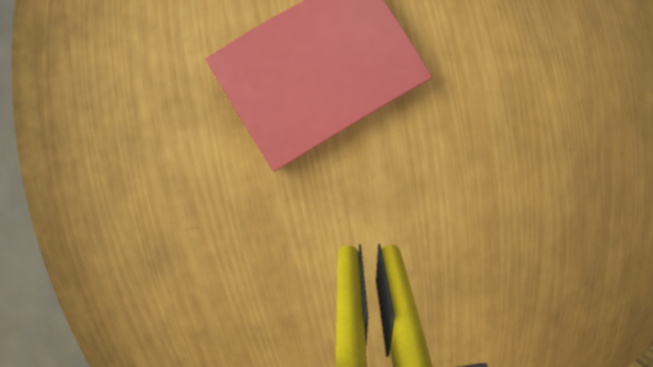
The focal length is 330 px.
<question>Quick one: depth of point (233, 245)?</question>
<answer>About 258mm</answer>
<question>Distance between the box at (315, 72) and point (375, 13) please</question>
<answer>About 65mm</answer>
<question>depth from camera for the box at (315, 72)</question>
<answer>About 220mm</answer>
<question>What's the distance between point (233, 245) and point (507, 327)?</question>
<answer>About 295mm</answer>
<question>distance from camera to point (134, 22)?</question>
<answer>About 227mm</answer>
